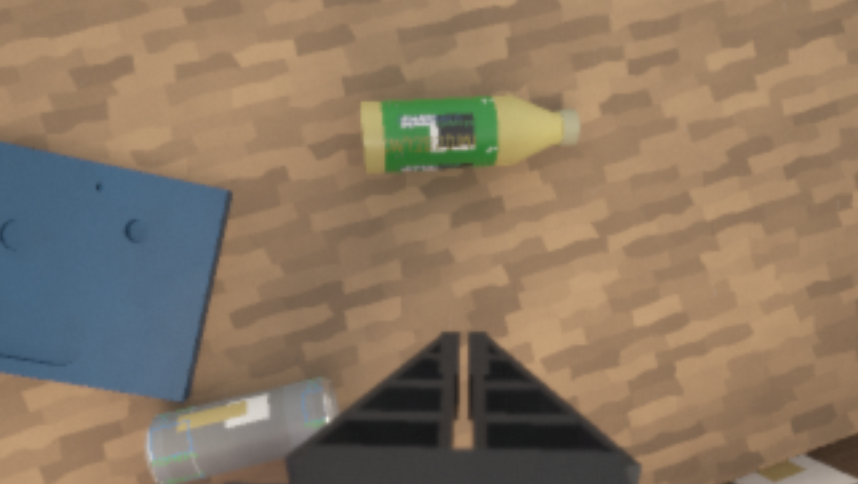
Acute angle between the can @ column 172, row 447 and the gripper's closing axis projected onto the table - 13 degrees
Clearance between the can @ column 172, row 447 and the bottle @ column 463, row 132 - 162 millimeters
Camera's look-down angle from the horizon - 84 degrees
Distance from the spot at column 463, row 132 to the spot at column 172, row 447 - 311 millimeters
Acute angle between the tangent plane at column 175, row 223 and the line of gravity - 90 degrees
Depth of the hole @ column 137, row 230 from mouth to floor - 8 millimeters
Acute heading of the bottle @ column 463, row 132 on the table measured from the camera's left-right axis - 5 degrees
